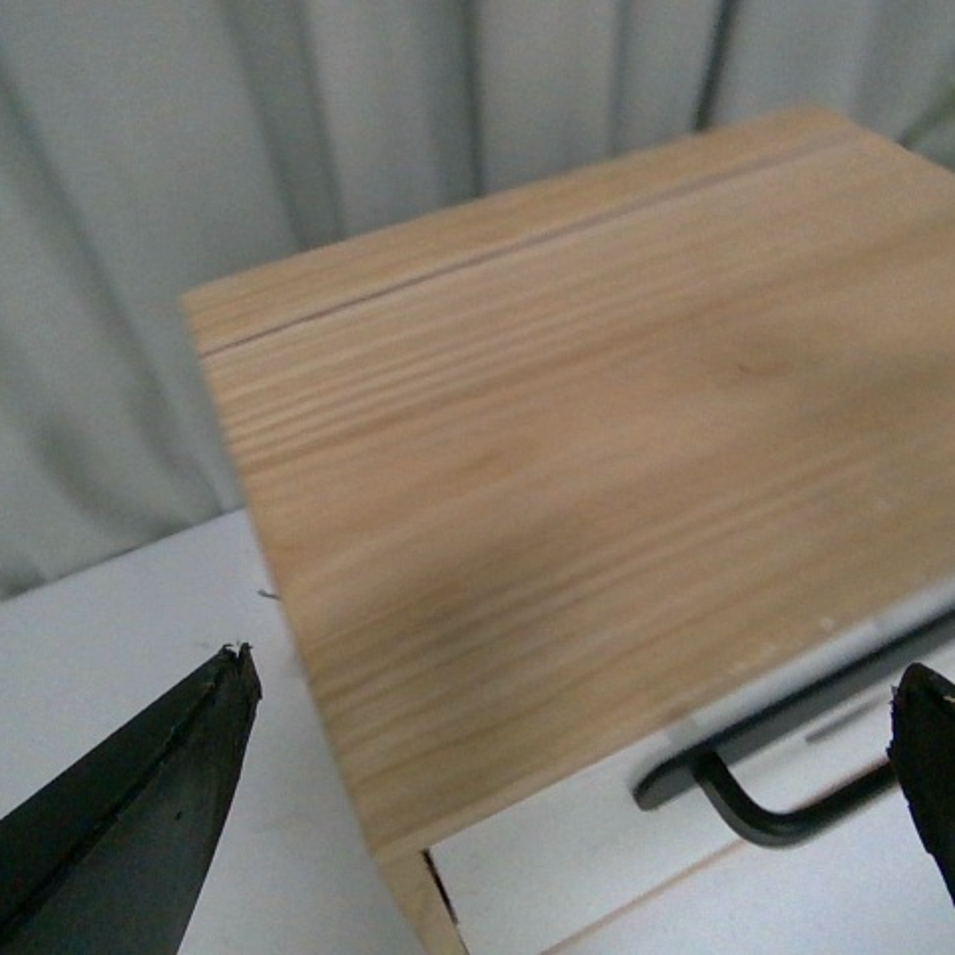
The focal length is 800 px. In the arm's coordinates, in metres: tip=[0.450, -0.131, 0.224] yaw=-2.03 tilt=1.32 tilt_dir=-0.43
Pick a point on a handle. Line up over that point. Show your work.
Handle: at (774, 830)
Where the gripper would land: (565, 911)
Gap right in the picture ≈ 0.061 m
Gap up in the picture ≈ 0.036 m
Picture right, in the arm's axes = (cos(yaw), sin(yaw)) = (cos(-2.03), sin(-2.03)) = (-0.443, -0.896)
Picture up, in the arm's axes = (-sin(yaw), cos(yaw)) = (0.896, -0.443)
Move = gap right · picture right + gap up · picture up = 0.061 · (-0.443, -0.896) + 0.036 · (0.896, -0.443) = (0.005, -0.071) m
Target = tip + move = (0.450, -0.131) + (0.005, -0.071) = (0.455, -0.202) m
Distance to move = √(0.005² + (-0.071)²) = 0.071 m
Lined up before the move (within 0.02 m)? 0.071 ≥ 0.02, so no
